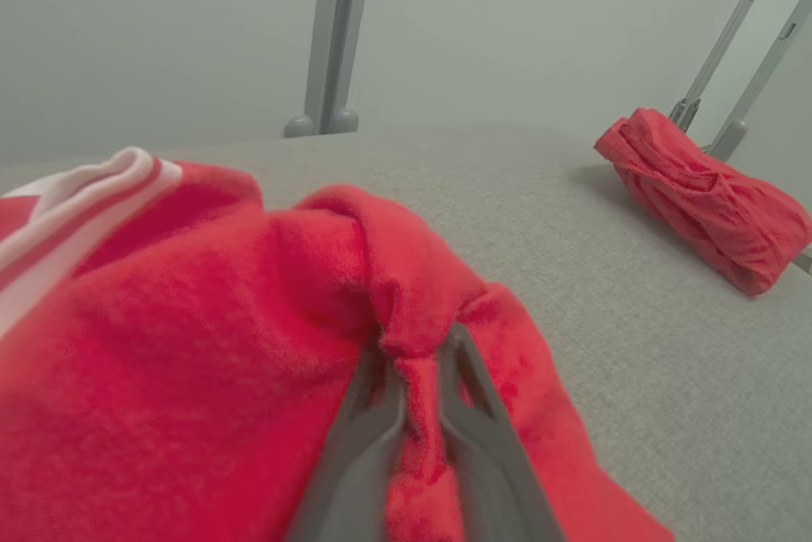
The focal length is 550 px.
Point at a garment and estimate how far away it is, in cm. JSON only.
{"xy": [742, 223], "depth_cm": 33.8}
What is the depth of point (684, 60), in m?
1.122
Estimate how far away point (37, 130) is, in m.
0.511
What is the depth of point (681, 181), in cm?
36.2
